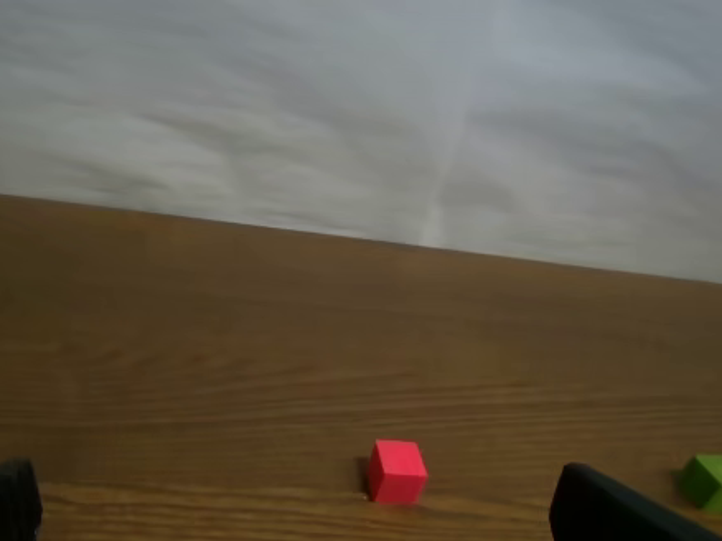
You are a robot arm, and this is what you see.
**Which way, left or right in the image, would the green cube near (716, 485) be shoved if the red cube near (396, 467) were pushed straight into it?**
Right.

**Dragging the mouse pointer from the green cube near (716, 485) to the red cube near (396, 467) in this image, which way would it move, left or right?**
Left.

